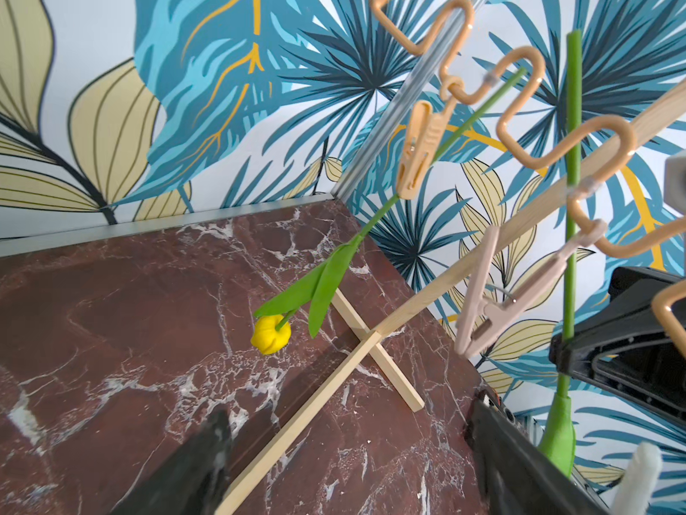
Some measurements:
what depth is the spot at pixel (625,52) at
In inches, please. 18.2 inches.
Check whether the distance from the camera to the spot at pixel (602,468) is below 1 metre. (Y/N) Y.
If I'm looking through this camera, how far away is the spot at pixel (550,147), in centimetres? 54.8 centimetres.
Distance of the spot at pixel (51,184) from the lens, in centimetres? 32.5 centimetres.
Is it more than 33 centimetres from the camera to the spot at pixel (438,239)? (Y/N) Y.
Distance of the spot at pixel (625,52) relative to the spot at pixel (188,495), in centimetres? 74.4 centimetres.
